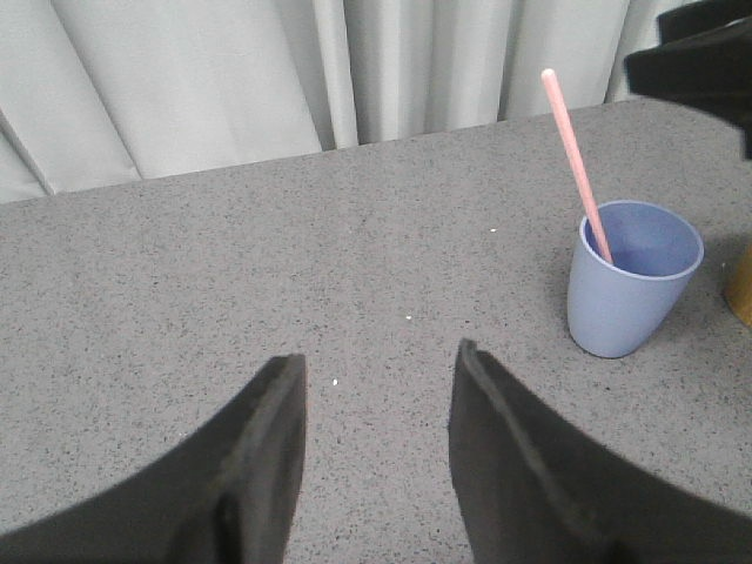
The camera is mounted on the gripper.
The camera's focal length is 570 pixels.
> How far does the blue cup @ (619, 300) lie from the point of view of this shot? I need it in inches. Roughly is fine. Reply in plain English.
In this image, the depth of the blue cup @ (619, 300) is roughly 15 inches.
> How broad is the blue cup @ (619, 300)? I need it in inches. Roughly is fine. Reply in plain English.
A gripper closing on the blue cup @ (619, 300) needs an opening of about 3 inches.
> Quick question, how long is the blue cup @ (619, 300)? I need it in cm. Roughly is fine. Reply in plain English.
The physical length of the blue cup @ (619, 300) comes to roughly 12 centimeters.
